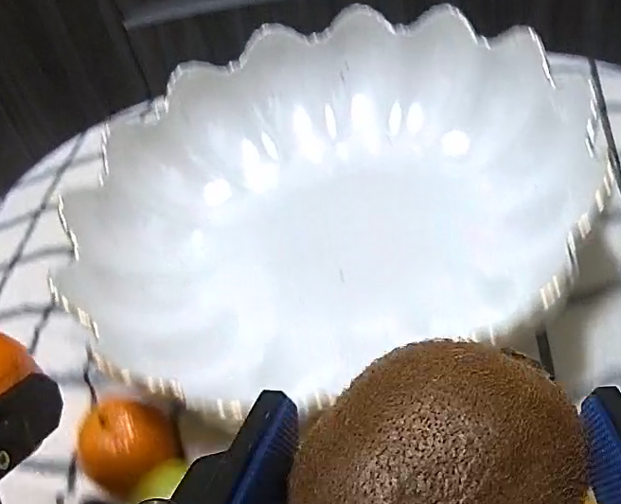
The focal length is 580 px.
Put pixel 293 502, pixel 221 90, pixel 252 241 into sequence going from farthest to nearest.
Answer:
pixel 221 90 > pixel 252 241 > pixel 293 502

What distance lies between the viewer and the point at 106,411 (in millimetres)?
247

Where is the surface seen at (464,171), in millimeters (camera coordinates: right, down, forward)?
(90, -48, 335)

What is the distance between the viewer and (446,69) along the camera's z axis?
0.350 meters

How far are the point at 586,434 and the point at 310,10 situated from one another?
0.841m

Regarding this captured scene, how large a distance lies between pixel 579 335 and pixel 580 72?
23.7cm

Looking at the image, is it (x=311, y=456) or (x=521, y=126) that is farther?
(x=521, y=126)

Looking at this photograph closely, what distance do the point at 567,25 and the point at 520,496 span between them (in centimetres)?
83.8

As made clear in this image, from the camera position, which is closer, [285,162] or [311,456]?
[311,456]

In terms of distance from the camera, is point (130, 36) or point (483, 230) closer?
point (483, 230)

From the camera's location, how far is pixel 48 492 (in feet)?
0.872

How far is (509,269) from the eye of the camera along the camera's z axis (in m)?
0.266

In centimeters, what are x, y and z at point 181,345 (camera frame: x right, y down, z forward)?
(-6.6, 4.6, 28.8)

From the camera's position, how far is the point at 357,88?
386mm

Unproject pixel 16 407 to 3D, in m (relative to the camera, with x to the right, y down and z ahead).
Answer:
(-0.089, 0.045, 0.154)

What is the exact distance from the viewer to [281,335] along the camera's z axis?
29.0 centimetres

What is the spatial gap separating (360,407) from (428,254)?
0.203 m

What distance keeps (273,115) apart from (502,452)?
330 mm

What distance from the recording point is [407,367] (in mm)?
109

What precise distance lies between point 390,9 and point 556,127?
611 millimetres

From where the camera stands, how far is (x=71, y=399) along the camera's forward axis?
30.3 cm

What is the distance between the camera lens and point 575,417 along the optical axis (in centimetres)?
10.2

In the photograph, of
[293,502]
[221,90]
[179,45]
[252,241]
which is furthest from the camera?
[179,45]
